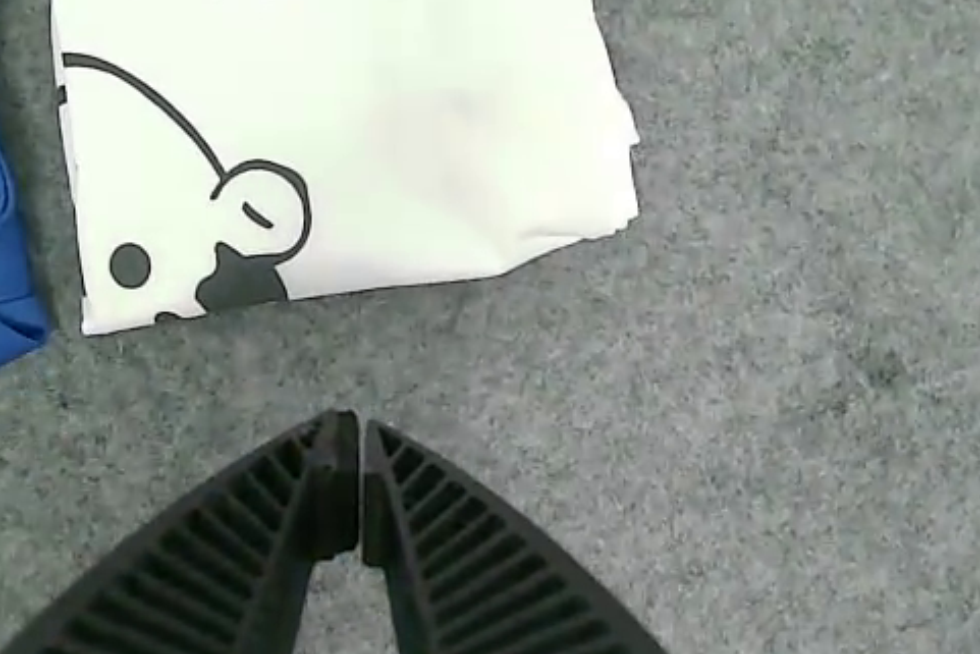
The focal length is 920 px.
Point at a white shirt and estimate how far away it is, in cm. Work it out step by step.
Pixel: (343, 45)
Opposite edges: (55, 68), (594, 8)
Size in pixels = √((594 - 55)² + (68 - 8)²) = 542 px
True size ≈ 13.8 cm
Distance = focal length · true size / size in pixels = 920 · 13.8 / 542 = 23.4 cm
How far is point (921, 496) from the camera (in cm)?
28.5
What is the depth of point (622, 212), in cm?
24.8
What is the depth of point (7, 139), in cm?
23.8
